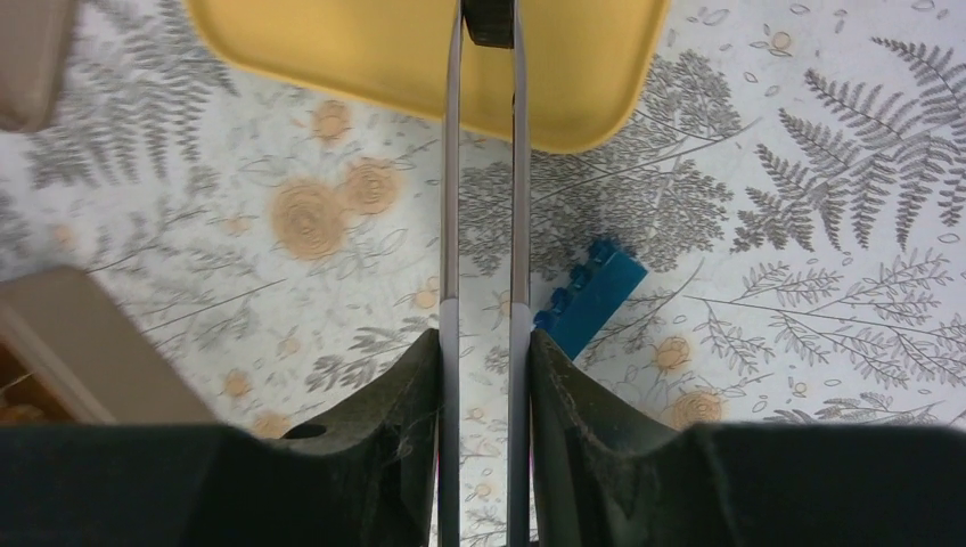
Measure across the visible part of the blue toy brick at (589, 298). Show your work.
Real span ≈ 2.5 cm
Edges: (569, 282), (611, 316)
Span in the image = √((611 - 569)² + (316 - 282)²) = 54 px
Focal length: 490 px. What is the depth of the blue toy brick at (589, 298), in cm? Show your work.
Depth = focal length · real span / span in the image = 490 · 2.5 / 54 = 22.7 cm
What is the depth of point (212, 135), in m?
0.26
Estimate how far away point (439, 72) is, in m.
0.24
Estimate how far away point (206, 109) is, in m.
0.26
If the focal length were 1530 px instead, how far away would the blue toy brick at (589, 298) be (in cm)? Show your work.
Depth = focal length · real span / span in the image = 1530 · 2.5 / 54 = 70.8 cm
